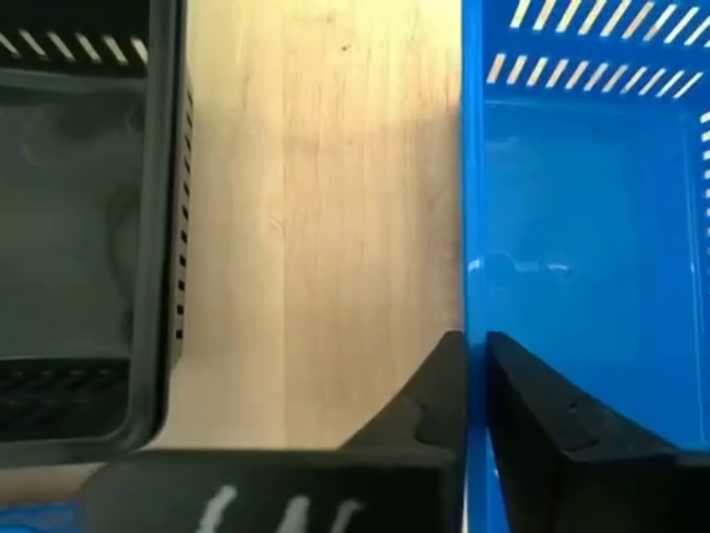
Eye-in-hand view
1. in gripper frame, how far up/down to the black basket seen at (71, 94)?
5.5 centimetres up.
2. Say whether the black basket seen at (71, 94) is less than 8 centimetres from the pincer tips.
No.
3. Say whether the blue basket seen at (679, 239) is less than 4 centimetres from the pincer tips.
No.
